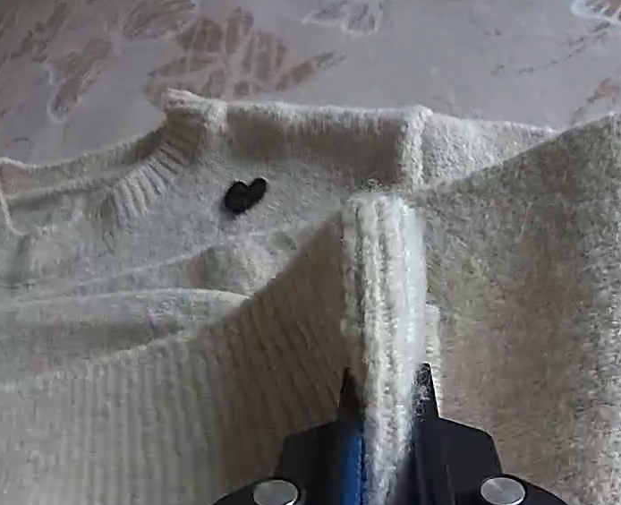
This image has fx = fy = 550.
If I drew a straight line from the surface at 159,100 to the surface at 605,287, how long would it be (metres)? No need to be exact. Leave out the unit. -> 0.27
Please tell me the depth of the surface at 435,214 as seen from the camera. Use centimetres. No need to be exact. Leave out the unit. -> 17
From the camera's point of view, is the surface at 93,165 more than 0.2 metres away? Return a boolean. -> True
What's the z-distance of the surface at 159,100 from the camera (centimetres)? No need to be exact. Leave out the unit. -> 31
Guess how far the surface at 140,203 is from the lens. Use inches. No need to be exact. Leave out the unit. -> 11
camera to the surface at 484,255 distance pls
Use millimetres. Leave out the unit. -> 156
